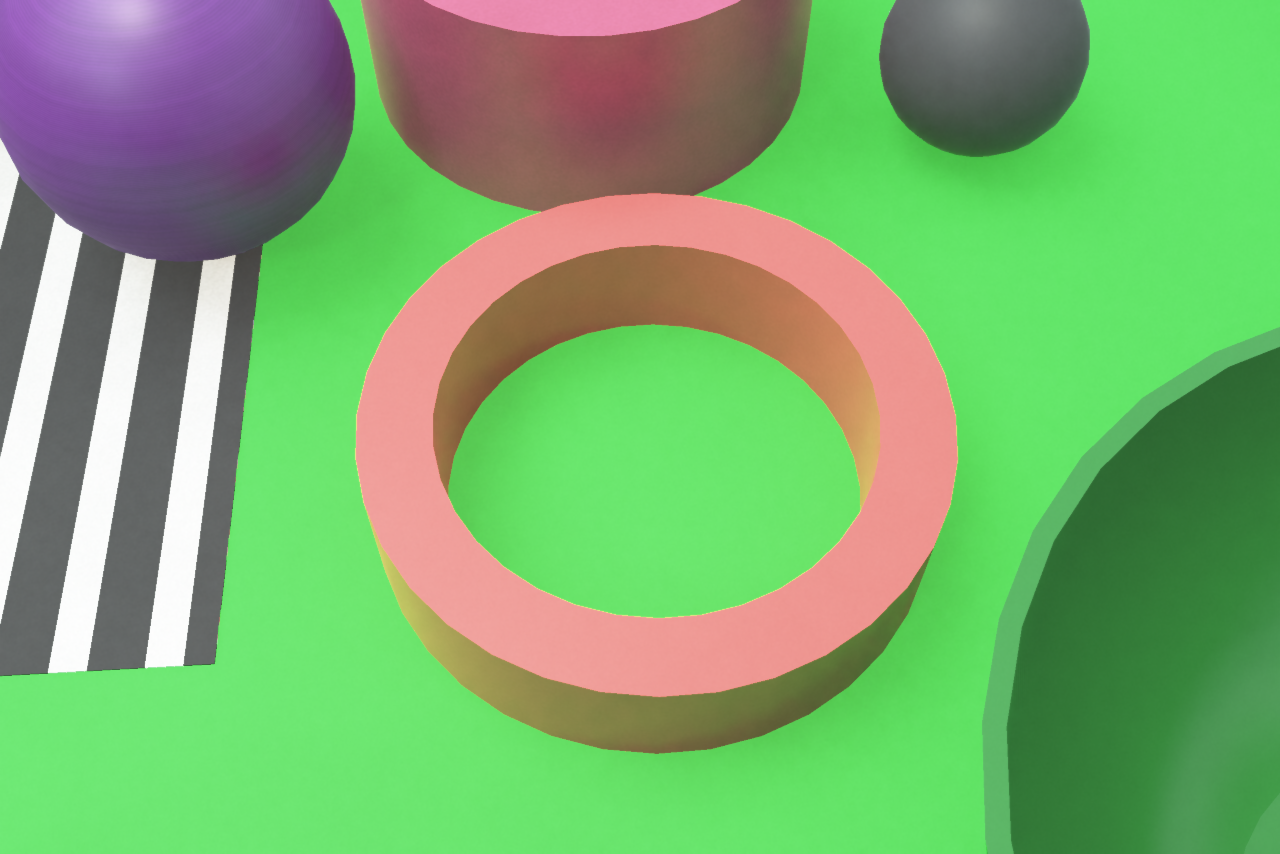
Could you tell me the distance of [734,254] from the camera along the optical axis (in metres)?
0.255

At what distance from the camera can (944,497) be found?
0.227 meters

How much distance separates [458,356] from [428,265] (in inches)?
1.79

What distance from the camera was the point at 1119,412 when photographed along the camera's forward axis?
26.6 centimetres

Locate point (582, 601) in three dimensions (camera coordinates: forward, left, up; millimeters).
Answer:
(243, 10, -31)

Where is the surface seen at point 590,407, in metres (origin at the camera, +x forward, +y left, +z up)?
(0.265, 0.009, 0.004)

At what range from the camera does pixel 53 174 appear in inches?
9.58

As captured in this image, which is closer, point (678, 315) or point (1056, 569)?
point (1056, 569)

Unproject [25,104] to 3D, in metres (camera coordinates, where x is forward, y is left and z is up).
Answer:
(0.238, 0.106, 0.055)

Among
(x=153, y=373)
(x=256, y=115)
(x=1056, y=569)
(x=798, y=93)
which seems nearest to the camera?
(x=1056, y=569)

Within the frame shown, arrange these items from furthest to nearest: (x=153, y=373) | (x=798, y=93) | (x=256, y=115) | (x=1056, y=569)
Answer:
(x=798, y=93), (x=153, y=373), (x=256, y=115), (x=1056, y=569)

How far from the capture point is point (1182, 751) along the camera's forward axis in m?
0.219

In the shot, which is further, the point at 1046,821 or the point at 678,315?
the point at 678,315

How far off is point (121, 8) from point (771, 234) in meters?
0.119

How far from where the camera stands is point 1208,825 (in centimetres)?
21.6

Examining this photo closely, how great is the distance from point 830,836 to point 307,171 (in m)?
0.150

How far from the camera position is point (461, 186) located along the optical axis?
29.6 centimetres

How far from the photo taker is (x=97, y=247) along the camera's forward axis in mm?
286

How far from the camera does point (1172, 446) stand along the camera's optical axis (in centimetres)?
20.4

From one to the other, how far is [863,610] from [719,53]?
11.4cm

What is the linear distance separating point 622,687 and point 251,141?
116 mm

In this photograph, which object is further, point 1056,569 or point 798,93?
point 798,93

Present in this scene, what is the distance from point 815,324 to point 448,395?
0.068m
